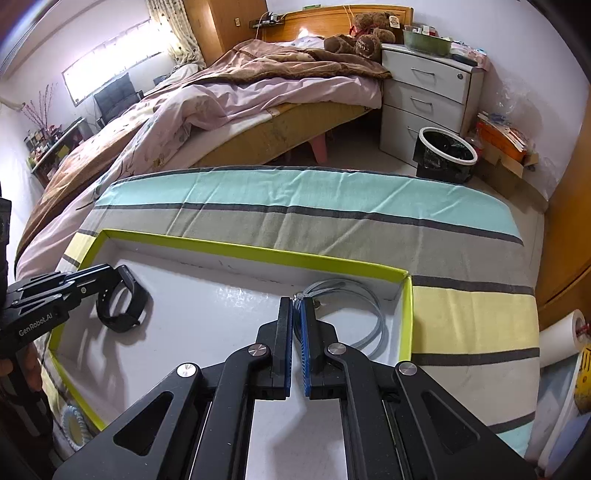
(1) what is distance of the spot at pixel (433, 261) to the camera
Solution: About 5.5 in
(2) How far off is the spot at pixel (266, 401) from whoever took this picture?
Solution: About 4.2 in
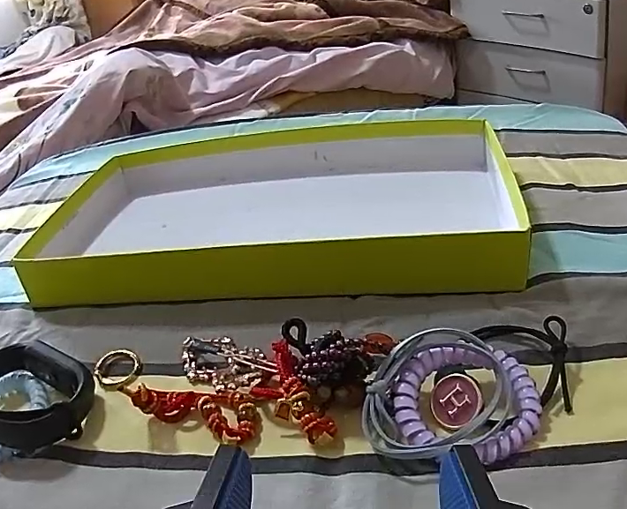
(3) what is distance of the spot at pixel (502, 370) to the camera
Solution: About 7.3 in
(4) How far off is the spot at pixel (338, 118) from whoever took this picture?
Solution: About 18.5 in
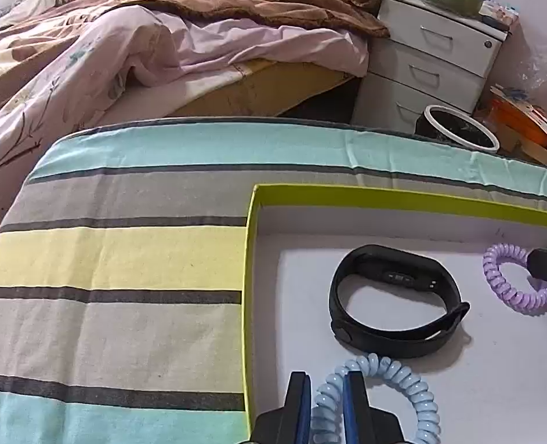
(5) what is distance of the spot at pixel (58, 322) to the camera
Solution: About 5.8 in
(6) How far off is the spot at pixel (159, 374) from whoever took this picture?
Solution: About 5.3 in
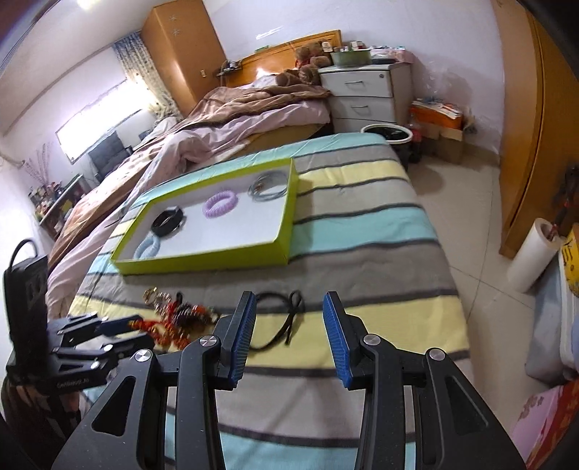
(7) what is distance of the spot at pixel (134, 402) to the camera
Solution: About 1.6 in
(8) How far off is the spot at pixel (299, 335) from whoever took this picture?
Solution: About 6.1 in
